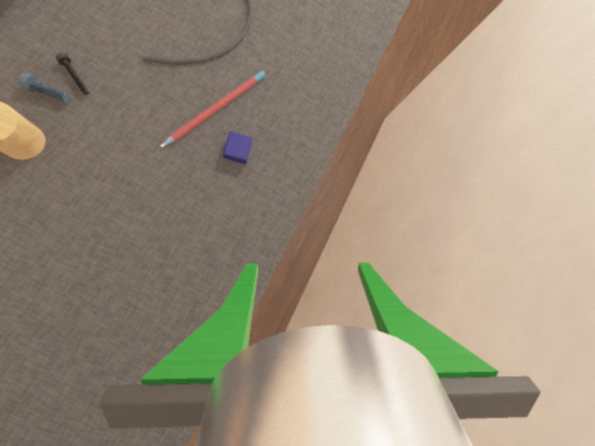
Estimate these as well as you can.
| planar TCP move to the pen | left by 9.0 cm / up by 5.4 cm |
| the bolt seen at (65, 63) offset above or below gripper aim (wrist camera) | up by 9.8 cm |
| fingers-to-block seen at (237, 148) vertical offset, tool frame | up by 1.8 cm |
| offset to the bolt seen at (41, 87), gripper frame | left by 24.7 cm / up by 7.6 cm / forward by 19.9 cm |
